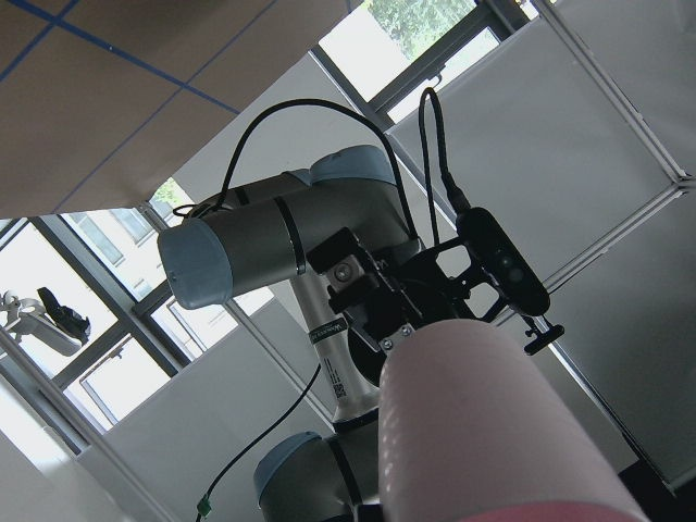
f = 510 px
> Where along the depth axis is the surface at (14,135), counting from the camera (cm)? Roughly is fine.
74
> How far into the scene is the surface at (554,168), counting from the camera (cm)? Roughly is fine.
259
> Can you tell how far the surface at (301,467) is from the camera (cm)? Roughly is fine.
70
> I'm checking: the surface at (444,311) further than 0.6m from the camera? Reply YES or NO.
NO
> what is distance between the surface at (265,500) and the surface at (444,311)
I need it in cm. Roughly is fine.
47
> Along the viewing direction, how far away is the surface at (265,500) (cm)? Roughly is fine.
69
